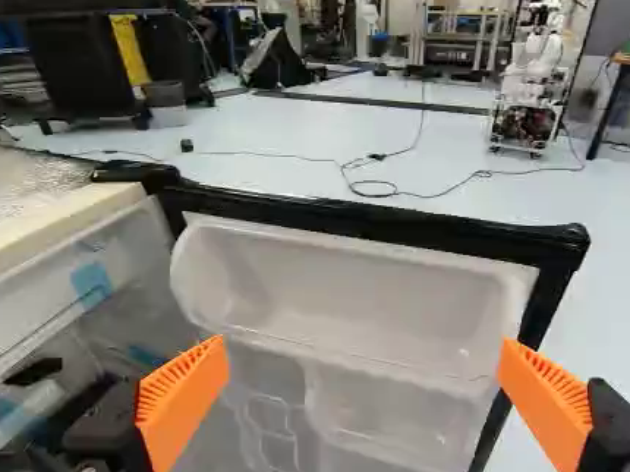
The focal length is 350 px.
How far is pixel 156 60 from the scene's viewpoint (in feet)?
14.329

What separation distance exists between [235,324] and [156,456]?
1.077 feet

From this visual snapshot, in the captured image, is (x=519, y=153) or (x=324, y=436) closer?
(x=324, y=436)

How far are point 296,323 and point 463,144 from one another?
3.003 meters

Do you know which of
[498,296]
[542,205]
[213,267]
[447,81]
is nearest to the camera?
[498,296]

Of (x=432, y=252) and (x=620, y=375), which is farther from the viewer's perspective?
(x=620, y=375)

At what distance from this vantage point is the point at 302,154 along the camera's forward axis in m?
2.937

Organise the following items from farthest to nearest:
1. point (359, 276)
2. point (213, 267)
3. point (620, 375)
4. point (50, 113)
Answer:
point (50, 113), point (620, 375), point (213, 267), point (359, 276)

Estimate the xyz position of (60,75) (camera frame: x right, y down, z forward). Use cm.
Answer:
(-223.5, -141.2, 357.0)

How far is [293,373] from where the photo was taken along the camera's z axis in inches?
17.71

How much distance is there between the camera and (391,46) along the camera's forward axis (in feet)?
22.262

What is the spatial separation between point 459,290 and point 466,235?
0.215 ft

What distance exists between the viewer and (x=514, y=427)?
877 millimetres

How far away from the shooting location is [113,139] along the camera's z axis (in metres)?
3.525

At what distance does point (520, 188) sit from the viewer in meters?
2.184

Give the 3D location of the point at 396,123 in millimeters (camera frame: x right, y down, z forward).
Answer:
(843, -1133, 3599)

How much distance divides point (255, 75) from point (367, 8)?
405.1 centimetres

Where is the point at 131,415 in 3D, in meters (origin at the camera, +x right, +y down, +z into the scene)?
(-0.063, 0.062, 0.125)

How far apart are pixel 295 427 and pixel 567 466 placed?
1.577 feet

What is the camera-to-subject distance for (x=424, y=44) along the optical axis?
541.2 cm

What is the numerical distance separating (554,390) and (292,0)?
272.42 inches

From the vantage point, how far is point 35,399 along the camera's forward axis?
0.647m

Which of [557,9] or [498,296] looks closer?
[498,296]
